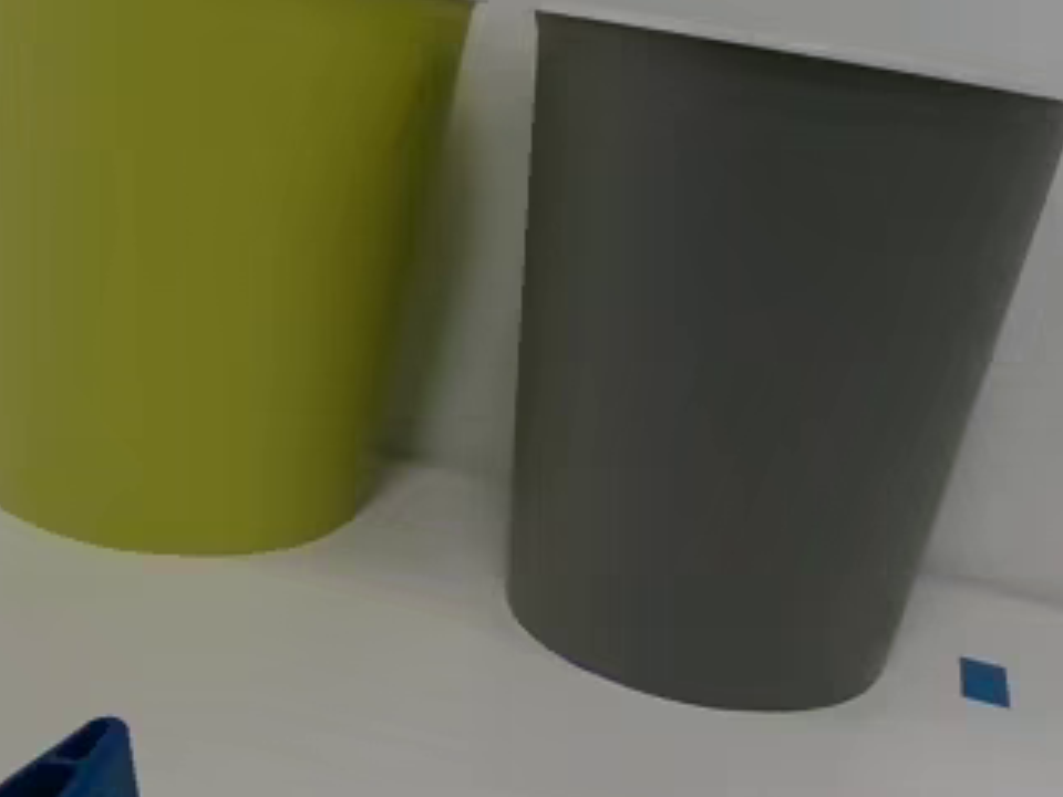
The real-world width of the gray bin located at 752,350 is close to 16.0 centimeters.
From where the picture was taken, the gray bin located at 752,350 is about 42.2 centimeters away.
